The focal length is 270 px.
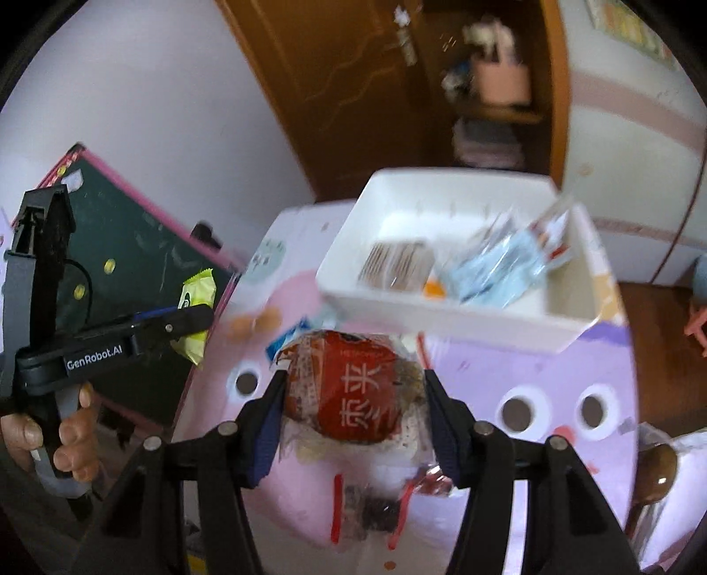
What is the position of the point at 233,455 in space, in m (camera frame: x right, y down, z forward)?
(-0.037, 0.046, 0.067)

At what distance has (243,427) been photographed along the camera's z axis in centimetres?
7.8

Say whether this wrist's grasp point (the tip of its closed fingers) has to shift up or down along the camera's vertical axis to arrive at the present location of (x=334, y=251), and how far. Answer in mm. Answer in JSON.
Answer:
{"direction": "up", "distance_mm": 103}

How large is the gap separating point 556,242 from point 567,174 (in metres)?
0.619

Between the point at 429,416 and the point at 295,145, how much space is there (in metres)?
1.714

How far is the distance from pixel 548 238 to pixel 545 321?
5.52 inches

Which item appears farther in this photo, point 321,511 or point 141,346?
point 321,511

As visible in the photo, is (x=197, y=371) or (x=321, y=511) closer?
(x=321, y=511)

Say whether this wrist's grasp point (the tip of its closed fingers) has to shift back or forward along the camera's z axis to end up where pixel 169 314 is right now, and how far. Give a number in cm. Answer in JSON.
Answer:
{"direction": "forward", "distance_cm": 2.3}

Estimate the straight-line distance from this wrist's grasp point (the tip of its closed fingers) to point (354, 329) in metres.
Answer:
0.235

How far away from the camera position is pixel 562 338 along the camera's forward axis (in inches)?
8.47

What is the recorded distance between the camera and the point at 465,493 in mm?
210

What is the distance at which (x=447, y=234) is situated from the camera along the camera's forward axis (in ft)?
1.338

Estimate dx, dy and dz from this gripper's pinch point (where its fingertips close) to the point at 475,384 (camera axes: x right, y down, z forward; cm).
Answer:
(13.5, 5.3, 14.5)

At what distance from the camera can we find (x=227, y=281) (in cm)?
72.3

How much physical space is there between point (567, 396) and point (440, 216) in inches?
13.53

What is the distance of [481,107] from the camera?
0.622 m

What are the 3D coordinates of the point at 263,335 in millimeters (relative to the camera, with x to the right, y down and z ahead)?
(-144, 50, 411)

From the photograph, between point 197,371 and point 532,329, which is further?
point 197,371

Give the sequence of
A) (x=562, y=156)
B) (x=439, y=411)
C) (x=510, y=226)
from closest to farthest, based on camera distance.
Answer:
1. (x=439, y=411)
2. (x=510, y=226)
3. (x=562, y=156)

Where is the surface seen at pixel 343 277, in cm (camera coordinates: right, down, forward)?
(-1.4, -3.7, 36.3)

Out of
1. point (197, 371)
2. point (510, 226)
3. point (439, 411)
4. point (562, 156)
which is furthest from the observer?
point (562, 156)

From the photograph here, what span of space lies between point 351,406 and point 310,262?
0.399m

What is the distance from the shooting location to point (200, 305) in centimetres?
17.4

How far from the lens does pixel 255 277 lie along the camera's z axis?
498mm

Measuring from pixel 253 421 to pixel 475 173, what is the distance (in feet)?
1.374

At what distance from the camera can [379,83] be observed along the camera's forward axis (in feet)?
3.304
